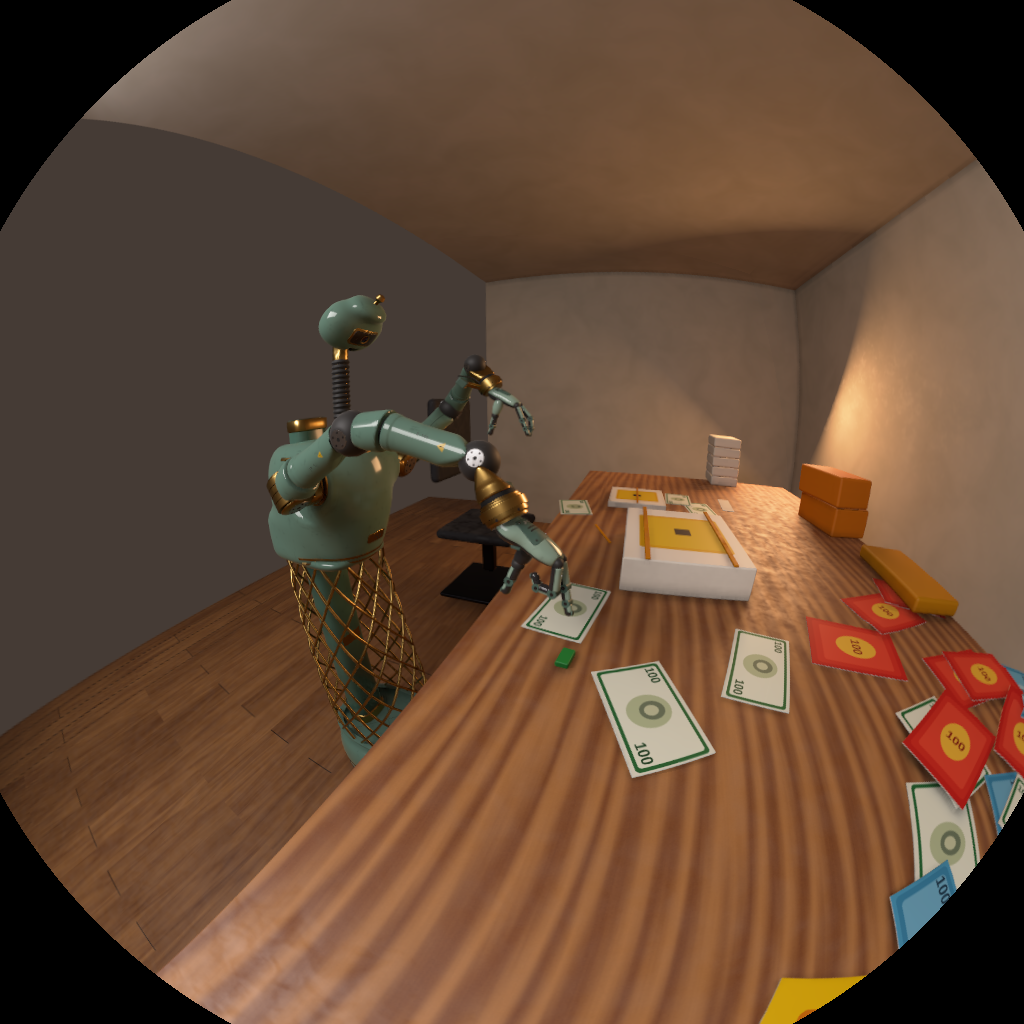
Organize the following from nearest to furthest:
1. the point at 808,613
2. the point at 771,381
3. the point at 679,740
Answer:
the point at 679,740
the point at 808,613
the point at 771,381

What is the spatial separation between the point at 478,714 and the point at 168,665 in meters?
2.196

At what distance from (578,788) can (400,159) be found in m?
2.318

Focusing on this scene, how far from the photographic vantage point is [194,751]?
802 mm

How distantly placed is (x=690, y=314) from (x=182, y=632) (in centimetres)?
481.3

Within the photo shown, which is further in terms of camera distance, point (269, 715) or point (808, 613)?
point (269, 715)

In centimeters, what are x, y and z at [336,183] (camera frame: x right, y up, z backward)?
(-95.3, 178.4, -113.9)

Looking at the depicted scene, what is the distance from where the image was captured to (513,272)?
9.437 ft

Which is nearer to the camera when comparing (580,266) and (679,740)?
(679,740)

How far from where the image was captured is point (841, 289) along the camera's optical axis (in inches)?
54.39

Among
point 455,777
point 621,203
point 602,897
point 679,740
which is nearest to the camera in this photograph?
point 602,897

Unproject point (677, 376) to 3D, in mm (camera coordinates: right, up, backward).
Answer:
(1529, 1252, -2842)

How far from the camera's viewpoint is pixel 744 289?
233.6 centimetres

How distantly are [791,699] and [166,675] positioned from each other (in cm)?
261.2

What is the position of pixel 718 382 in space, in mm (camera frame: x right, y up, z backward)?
(1909, 1197, -2718)

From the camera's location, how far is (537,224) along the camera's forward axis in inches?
75.00

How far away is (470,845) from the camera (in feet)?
0.855

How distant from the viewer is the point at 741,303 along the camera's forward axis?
2395 millimetres

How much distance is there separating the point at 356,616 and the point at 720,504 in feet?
5.362

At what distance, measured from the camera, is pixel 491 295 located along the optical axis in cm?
317.8

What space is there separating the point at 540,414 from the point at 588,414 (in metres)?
0.479

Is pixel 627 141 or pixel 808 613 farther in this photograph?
pixel 627 141

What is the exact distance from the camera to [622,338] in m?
2.910
